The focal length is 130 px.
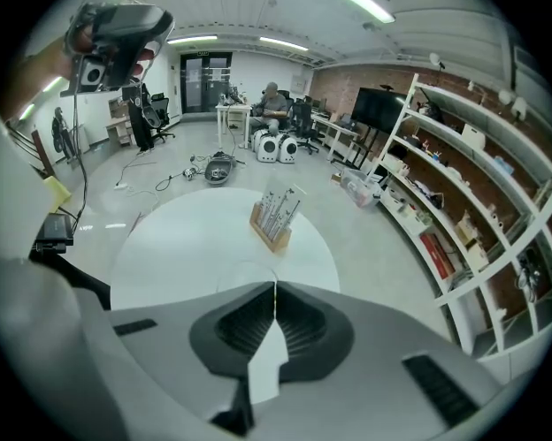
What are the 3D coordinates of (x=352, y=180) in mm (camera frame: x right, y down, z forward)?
(1118, -574, 1731)

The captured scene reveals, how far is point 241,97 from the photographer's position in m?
2.307

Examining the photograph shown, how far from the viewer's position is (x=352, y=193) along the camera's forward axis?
1736 mm

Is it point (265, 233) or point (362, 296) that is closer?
point (265, 233)

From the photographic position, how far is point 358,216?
1522mm

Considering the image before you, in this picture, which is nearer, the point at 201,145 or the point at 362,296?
the point at 362,296

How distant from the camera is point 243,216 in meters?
0.348

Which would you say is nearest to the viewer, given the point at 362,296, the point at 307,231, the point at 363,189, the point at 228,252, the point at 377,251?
the point at 228,252

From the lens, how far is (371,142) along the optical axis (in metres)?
1.854

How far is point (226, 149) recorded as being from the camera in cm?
210.5

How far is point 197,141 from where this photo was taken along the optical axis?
2.222 m

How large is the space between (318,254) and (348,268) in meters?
0.942

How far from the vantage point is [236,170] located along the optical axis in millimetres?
1702

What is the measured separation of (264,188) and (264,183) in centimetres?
11.7

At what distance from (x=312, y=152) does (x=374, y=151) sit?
1333mm

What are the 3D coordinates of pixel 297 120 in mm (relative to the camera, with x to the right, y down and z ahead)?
(622, -2858, 3211)

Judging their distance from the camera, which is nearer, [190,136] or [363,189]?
[363,189]

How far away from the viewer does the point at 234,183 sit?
4.948ft

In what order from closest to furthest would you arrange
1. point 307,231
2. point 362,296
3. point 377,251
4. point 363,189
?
point 307,231 < point 362,296 < point 377,251 < point 363,189

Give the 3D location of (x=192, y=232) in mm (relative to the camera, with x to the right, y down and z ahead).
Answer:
(-198, 31, 285)

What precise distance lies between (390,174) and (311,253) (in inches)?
103.82

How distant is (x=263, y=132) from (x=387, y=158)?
75.85 inches

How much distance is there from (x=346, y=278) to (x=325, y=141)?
3846 mm
